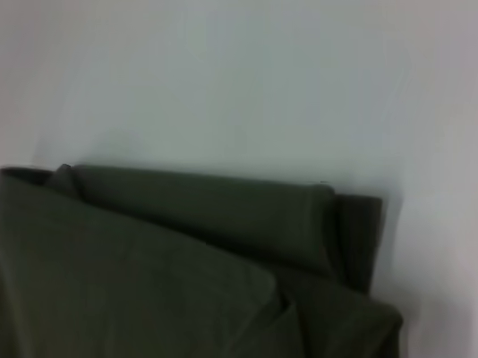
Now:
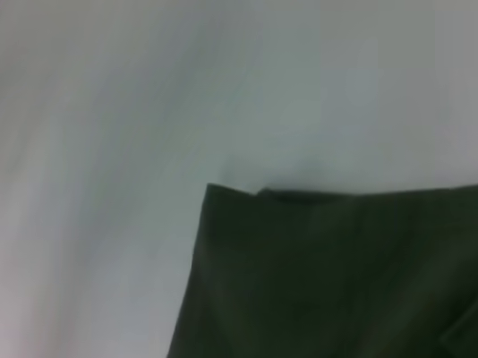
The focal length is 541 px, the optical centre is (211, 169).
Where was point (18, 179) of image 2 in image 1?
out of view
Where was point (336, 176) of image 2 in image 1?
[111, 137]
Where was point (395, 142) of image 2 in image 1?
[155, 98]
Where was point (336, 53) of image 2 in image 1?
[107, 22]
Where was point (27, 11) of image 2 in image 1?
out of view
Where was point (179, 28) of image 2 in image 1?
out of view
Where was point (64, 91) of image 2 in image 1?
out of view
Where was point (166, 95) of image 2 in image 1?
out of view
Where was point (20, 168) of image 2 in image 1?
out of view
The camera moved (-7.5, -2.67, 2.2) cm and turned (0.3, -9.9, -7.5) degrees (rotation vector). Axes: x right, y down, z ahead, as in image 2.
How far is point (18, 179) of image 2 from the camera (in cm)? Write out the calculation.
In image 1: out of view, so can't triangulate
Estimated depth ≈ 59.2 cm
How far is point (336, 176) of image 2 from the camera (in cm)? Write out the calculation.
In image 1: (111, 137)
Lens distortion: small
With the camera's turn undone = (111, 137) rotated by (-0.3, 9.9, 7.5) degrees = (210, 134)
Shift in x = 210 - 336 = -126 px
Pixels from centre = 210 - 211 = -1 px
Depth = (focal length * move right - pixels from centre * move ahead) / shift = (541 * (-7.5) - (-1) * 2.2) / (-126) = (-4057.5 - (-2.2)) / (-126) = -4055.3 / (-126) = 32.2 cm
